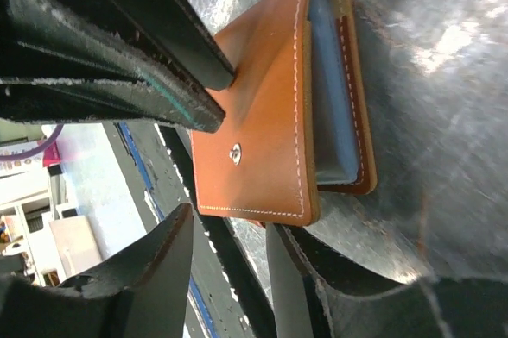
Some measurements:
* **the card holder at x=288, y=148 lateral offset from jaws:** 2 cm to the right
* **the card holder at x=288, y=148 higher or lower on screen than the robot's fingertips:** higher
